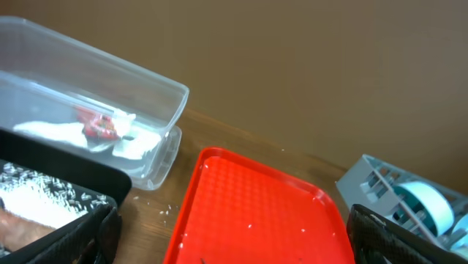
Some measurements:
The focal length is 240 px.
the tub at 146,95 distance along gripper axis:
36.7 centimeters.
side shift to align with the tub at 146,95:
16.8 centimeters left.
